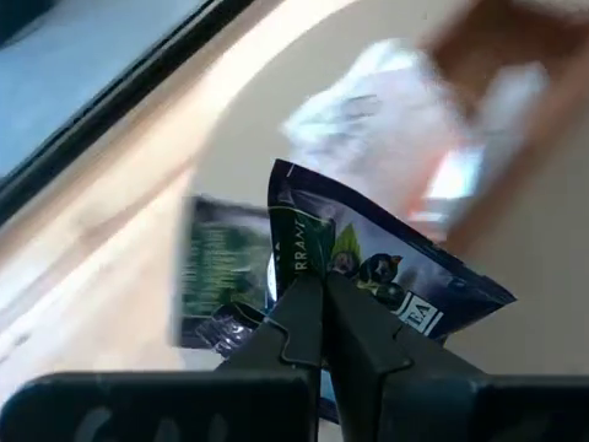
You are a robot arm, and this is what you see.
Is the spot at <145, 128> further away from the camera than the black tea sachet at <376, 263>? Yes
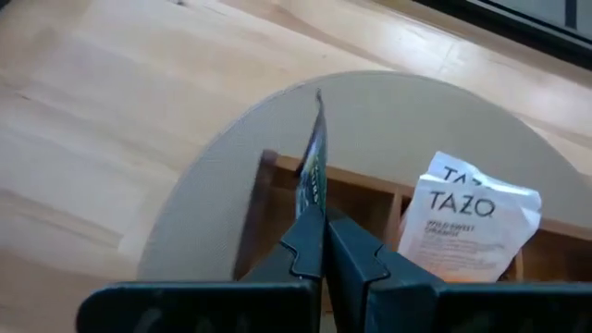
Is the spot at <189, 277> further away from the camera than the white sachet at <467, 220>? Yes
